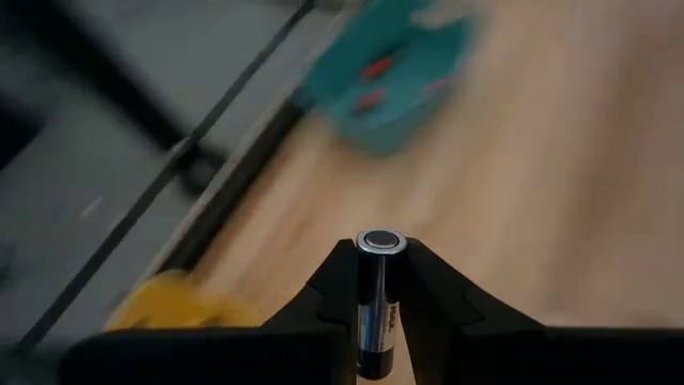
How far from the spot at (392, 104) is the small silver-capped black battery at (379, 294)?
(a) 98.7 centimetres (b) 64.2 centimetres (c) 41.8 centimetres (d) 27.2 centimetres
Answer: d
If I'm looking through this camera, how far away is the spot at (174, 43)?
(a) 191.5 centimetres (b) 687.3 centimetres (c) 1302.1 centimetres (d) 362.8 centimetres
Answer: a
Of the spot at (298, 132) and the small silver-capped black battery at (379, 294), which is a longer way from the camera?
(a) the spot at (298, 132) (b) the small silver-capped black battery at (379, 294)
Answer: a
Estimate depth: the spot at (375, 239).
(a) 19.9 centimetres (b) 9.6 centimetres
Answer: b
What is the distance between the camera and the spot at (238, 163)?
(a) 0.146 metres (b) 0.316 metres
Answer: b
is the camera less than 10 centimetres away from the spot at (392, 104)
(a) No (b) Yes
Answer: a
